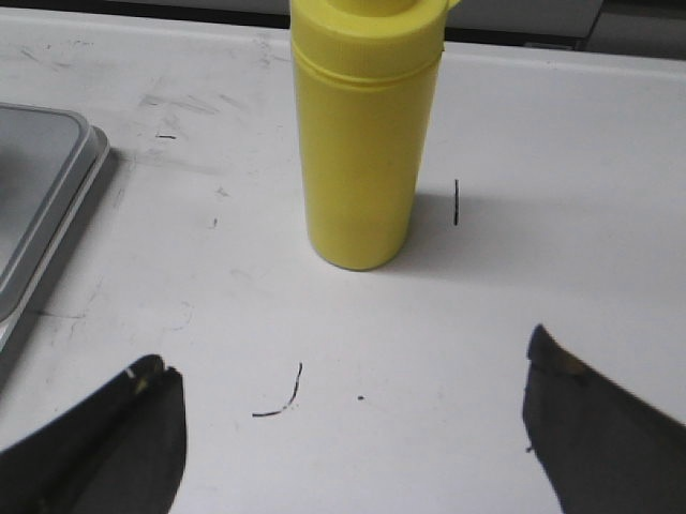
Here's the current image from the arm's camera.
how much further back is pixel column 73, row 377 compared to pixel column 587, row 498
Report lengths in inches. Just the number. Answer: 7.6
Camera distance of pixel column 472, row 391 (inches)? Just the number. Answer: 10.9
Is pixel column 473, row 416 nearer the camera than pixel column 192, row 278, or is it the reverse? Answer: pixel column 473, row 416
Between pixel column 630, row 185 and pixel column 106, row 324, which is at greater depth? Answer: pixel column 630, row 185
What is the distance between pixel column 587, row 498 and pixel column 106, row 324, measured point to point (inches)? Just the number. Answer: 10.7
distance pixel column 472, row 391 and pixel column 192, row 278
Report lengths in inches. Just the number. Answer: 6.7
